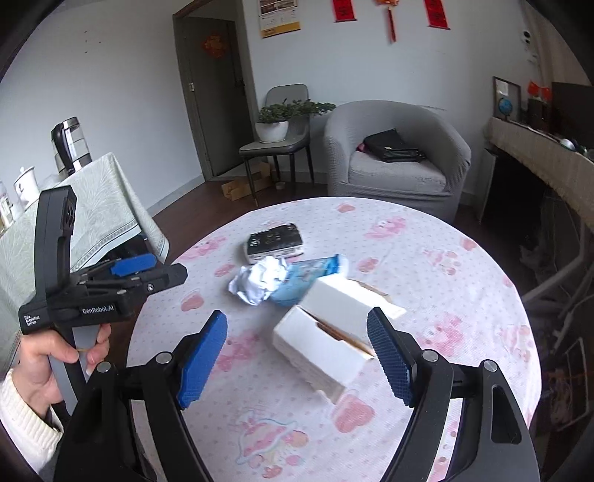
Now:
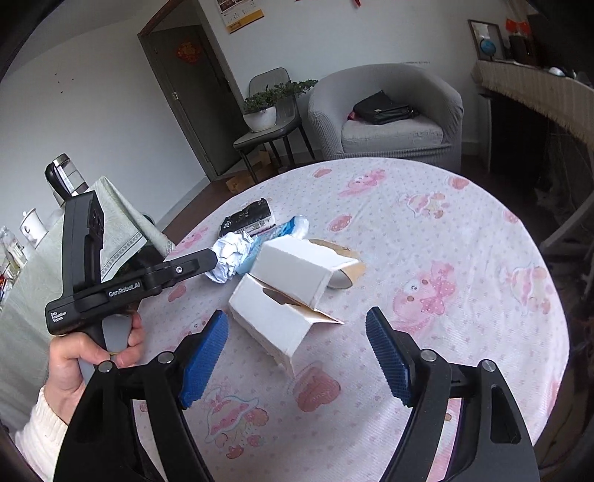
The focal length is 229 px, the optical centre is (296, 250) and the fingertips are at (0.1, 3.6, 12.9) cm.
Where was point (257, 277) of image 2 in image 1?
[308, 310]
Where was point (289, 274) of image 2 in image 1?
[342, 312]
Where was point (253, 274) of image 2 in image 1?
[303, 306]
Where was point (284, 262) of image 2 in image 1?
[338, 301]
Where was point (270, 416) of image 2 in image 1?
[309, 438]
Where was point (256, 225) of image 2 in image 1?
[287, 251]
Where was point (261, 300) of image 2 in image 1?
[316, 334]
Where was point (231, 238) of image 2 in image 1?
[271, 263]
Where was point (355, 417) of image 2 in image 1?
[386, 435]
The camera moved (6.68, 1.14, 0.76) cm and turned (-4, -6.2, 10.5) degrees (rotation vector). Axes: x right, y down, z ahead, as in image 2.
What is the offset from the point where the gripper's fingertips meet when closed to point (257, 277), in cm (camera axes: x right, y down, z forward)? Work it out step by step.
Same point in image 1: (308, 310)
Lens distortion: small
Corrected for the turn = (308, 310) rotated by (4, 6.2, -10.5) degrees = (342, 289)
Disparity in x = 342 − 257 = 85 px
Pixels from centre = 342 − 296 = 46 px
Depth = (focal length × move right − pixels from centre × move ahead) ÷ disparity = (229 × 6.68 − 46 × 0.76) ÷ 85 = (1529.72 − 34.96) ÷ 85 = 1494.76 ÷ 85 = 17.6 cm
Right of the camera = (x − centre x) × depth ÷ focal length = (257 − 296) × 17.6 ÷ 229 = -3.0 cm
Down from the camera = (y − centre y) × depth ÷ focal length = (277 − 250) × 17.6 ÷ 229 = 2.1 cm
Offset = (right, down, depth) − fingertips = (-3.0, 2.1, 17.6) − (0.1, 3.6, 12.9) = (-3.1, -1.5, 4.7) cm
Is that point where the fingertips would close? no
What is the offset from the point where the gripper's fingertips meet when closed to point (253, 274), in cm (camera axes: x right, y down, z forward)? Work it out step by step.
Same point in image 1: (303, 306)
Lens distortion: small
Corrected for the turn = (303, 306) rotated by (4, 6.2, -10.5) degrees = (336, 285)
Disparity in x = 336 − 253 = 83 px
Pixels from centre = 336 − 296 = 40 px
Depth = (focal length × move right − pixels from centre × move ahead) ÷ disparity = (229 × 6.68 − 40 × 0.76) ÷ 83 = (1529.72 − 30.4) ÷ 83 = 1499.32 ÷ 83 = 18.1 cm
Right of the camera = (x − centre x) × depth ÷ focal length = (253 − 296) × 18.1 ÷ 229 = -3.4 cm
Down from the camera = (y − centre y) × depth ÷ focal length = (274 − 250) × 18.1 ÷ 229 = 1.9 cm
Offset = (right, down, depth) − fingertips = (-3.4, 1.9, 18.1) − (0.1, 3.6, 12.9) = (-3.5, -1.7, 5.2) cm
Is that point where the fingertips would close? no
